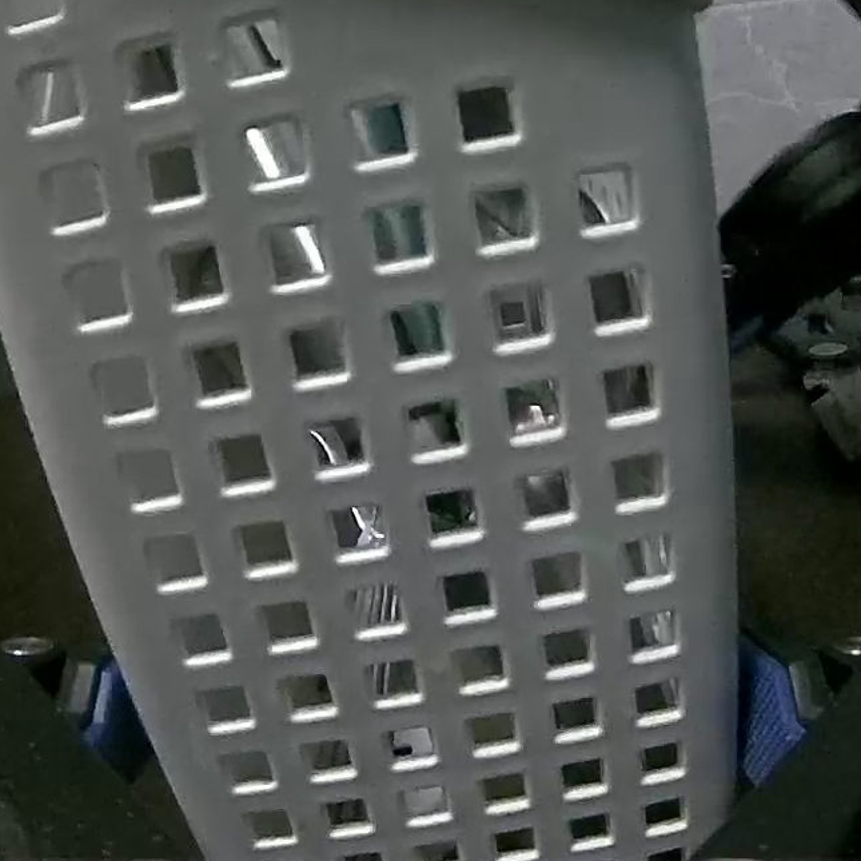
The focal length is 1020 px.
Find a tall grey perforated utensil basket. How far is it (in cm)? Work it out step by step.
Pixel: (378, 307)
Edges: (9, 355), (722, 319)
Apparent span = √((722 - 9)² + (355 - 319)²) = 714 px
Physical span ≈ 6.7 cm
Distance = focal length × physical span / apparent span = 1020 × 6.7 / 714 = 9.6 cm
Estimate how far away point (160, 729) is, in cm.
10.0
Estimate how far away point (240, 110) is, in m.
0.084
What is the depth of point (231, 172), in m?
0.086
